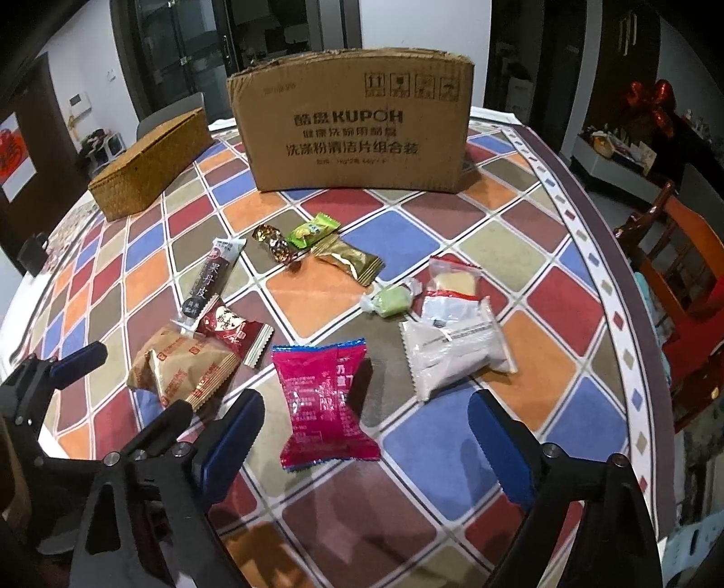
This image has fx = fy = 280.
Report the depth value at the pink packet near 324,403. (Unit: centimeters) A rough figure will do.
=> Estimated at 14 centimeters.
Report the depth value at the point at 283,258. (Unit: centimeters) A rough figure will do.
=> Estimated at 22 centimeters.
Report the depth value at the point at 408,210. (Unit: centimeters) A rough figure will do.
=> Estimated at 26 centimeters.
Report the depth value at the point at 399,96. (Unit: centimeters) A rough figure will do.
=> Estimated at 19 centimeters.
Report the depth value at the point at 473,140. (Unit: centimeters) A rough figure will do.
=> Estimated at 37 centimeters.
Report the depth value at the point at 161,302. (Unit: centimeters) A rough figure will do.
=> Estimated at 22 centimeters.
